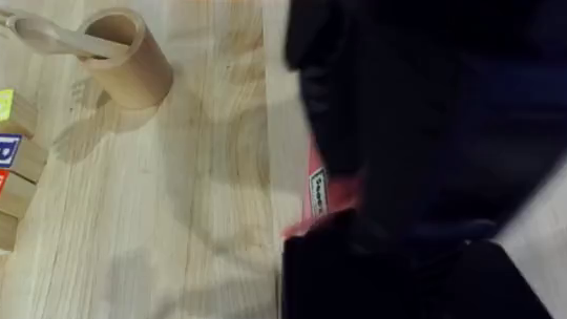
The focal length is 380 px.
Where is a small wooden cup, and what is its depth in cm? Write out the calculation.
Position in the image: (134, 73)
Opposite edges: (94, 77), (154, 42)
Span in the image = √((154 − 94)² + (77 − 42)²) = 69 px
True span ≈ 5.3 cm
Distance from the camera = focal length × true span / span in the image = 380 × 5.3 / 69 = 29.2 cm
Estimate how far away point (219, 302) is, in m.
0.268
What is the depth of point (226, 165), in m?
0.305
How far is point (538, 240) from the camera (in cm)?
25.8
